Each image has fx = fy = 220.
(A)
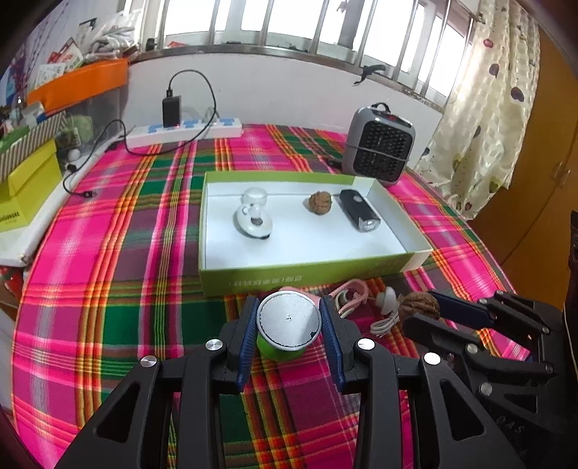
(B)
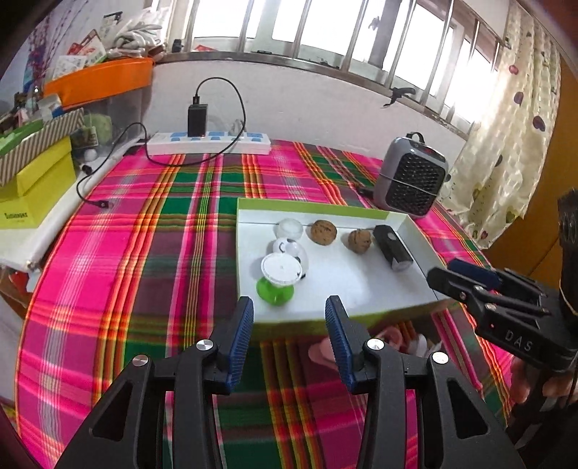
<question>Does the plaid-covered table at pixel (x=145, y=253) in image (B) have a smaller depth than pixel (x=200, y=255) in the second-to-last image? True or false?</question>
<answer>false</answer>
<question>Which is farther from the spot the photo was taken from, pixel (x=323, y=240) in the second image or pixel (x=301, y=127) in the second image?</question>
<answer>pixel (x=301, y=127) in the second image</answer>
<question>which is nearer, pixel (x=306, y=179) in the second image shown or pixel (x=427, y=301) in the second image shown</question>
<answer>pixel (x=427, y=301) in the second image shown</answer>
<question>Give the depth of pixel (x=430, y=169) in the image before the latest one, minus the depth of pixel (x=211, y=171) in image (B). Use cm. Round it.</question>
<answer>37</answer>
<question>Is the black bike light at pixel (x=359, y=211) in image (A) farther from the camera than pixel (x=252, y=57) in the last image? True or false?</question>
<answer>false</answer>
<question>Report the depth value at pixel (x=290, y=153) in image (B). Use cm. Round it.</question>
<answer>46</answer>
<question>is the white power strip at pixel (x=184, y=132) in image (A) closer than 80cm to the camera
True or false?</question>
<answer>true</answer>
